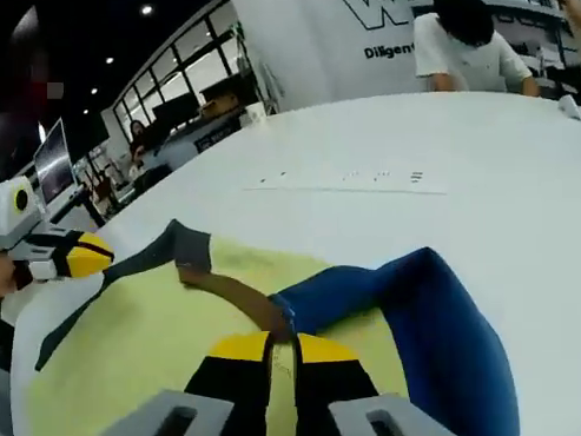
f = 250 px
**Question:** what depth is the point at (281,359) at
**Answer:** 14 centimeters

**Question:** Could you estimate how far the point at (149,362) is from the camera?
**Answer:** 16 centimeters

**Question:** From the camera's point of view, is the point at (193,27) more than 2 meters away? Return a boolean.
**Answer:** True

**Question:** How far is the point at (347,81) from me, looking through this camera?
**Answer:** 220 centimeters

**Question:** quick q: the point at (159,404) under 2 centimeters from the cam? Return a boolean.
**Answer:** False

